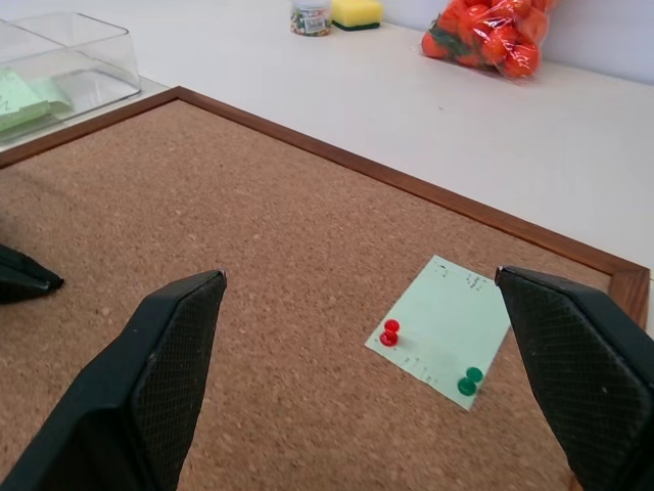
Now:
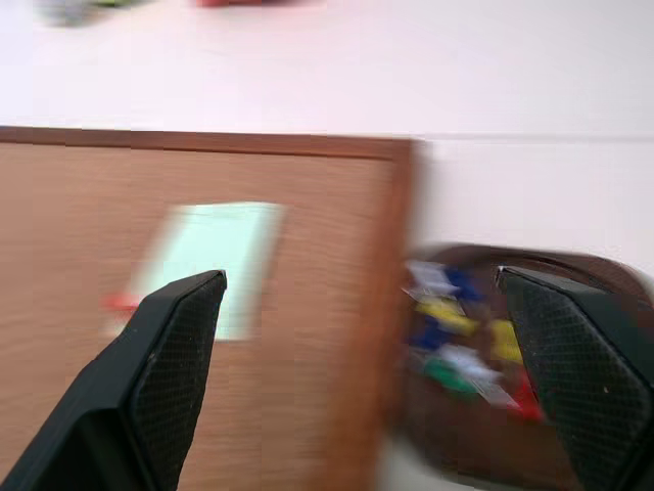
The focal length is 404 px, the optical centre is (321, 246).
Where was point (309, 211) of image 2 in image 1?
hidden
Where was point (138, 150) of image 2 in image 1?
[369, 179]
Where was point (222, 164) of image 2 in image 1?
[448, 220]
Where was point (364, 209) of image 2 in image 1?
hidden
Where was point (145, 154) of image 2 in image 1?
[376, 185]
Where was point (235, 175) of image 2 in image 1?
[462, 236]
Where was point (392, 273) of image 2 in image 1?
hidden
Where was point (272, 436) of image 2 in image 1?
out of view
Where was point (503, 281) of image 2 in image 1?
on the gripper
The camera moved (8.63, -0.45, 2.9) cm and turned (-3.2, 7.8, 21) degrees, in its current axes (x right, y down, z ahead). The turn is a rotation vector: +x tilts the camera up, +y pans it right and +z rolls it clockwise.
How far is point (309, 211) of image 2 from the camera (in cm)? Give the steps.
Same point in image 1: hidden, so can't triangulate
Estimated depth ≈ 18.7 cm
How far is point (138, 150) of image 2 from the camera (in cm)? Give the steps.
Same point in image 1: (369, 179)
Lens distortion: small
Without the rotation = (369, 179) rotated by (3.2, -7.8, -21) degrees = (284, 153)
Parallax in x = 284 - 138 = 146 px
Pixels from centre = 284 - 321 = -37 px
Depth = (focal length × move right - pixels from centre × move ahead) / parallax = (404 × 8.63 - (-37) × 2.9) / 146 = (3486.52 - (-107.3)) / 146 = 3593.82 / 146 = 24.6 cm
